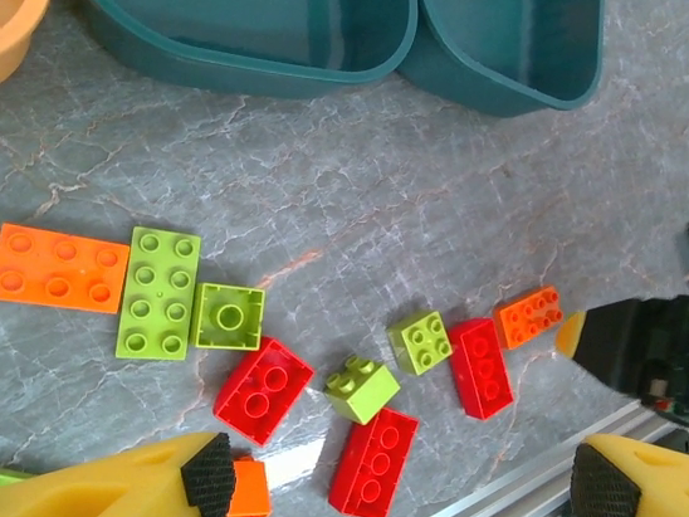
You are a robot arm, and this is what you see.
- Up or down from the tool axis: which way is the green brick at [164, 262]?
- Down.
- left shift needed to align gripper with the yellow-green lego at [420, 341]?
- No.
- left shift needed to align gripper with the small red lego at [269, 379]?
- Yes.
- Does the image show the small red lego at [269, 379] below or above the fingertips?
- Above.
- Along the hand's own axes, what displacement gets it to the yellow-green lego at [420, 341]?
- Right 1.1 cm, down 10.4 cm, forward 19.5 cm.
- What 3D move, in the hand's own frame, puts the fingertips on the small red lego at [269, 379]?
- Left 7.1 cm, down 9.3 cm, forward 14.1 cm.
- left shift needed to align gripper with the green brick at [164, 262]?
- Yes.
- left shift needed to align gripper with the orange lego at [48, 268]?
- Yes.
